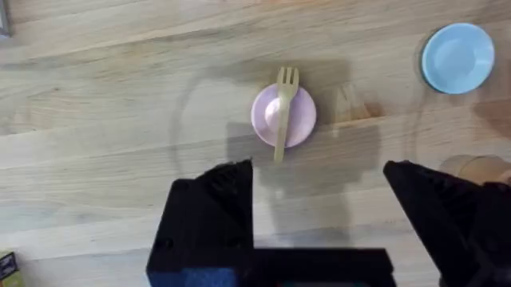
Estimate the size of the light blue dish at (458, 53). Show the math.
Actual size ≈ 8.0 cm
Opposite edges: (421, 58), (493, 58)
Size in pixels = 493 - 421 = 72 px
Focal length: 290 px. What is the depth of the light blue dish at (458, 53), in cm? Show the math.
Distance from the camera = focal length * actual size / size in pixels = 290 * 8.0 / 72 = 32.2 cm
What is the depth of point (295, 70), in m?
0.34
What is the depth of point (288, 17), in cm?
35.1
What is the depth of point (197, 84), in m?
0.37
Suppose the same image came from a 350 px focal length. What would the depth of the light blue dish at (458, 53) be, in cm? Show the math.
Distance from the camera = focal length * actual size / size in pixels = 350 * 8.0 / 72 = 38.9 cm
